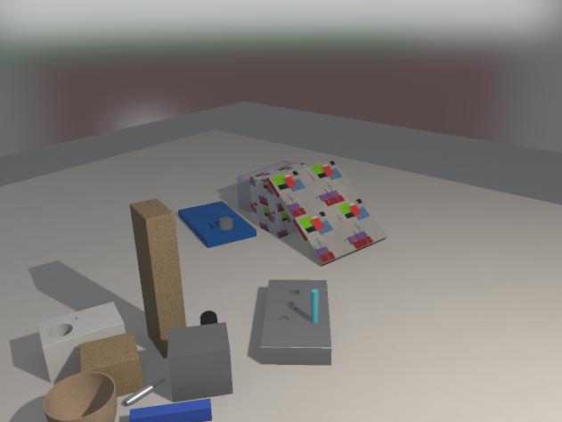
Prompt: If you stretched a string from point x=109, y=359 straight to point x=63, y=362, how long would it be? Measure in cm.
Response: 7.5

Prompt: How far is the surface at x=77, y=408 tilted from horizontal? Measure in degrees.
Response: 70

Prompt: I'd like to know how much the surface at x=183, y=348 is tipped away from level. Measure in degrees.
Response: 0

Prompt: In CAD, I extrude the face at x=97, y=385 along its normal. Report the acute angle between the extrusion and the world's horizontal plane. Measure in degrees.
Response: 6

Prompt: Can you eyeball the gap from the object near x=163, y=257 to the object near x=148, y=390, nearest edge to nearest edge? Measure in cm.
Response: 4.2

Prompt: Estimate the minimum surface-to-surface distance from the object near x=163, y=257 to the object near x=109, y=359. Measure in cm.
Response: 2.9

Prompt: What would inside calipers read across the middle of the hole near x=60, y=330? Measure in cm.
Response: 2.7

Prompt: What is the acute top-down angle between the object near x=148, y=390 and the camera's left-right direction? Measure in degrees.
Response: 48

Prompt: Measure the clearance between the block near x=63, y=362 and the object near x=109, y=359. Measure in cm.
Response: 0.7

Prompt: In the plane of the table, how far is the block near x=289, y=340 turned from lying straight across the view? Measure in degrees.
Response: 87

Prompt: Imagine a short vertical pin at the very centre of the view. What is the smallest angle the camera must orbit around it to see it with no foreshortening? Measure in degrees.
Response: 23

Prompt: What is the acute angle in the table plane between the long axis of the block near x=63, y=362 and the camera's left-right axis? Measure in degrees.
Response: 30

